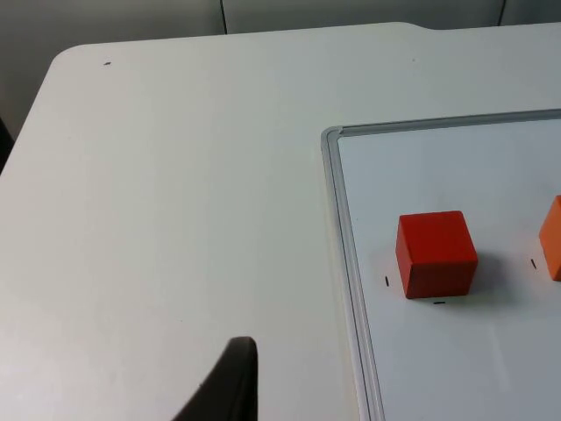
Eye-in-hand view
Can you tell if the point at x=505, y=22 is closer to the camera than the point at x=364, y=272? True or false?
Answer:
False
hey which is further back, the point at x=418, y=234 or the point at x=394, y=223
Answer:
point at x=394, y=223
Could you tell me how far apart the point at x=3, y=214 and the point at x=505, y=22 really are (centimetres)? Digits only.
Answer:
71.1
In this picture, how far from the camera is the point at x=3, y=214 (centimetres)? Digits only.
Answer:
54.7
